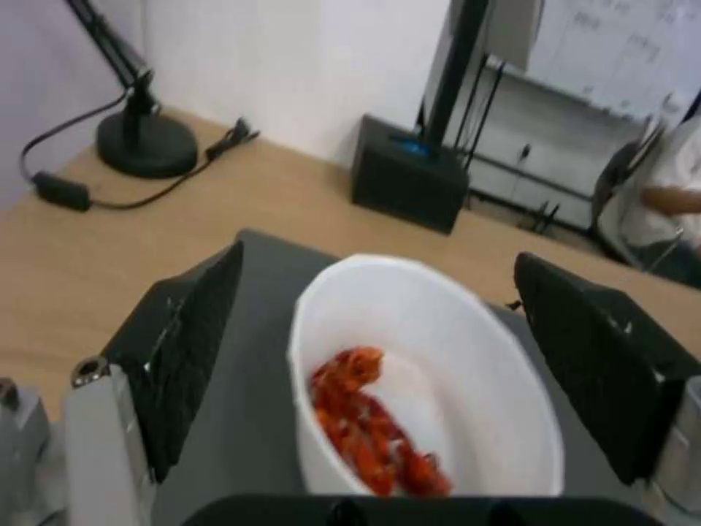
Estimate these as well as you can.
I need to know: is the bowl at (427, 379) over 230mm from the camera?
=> Yes
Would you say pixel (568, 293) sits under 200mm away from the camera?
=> Yes
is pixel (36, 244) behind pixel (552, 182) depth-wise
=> No
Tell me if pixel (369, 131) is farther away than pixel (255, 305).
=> Yes
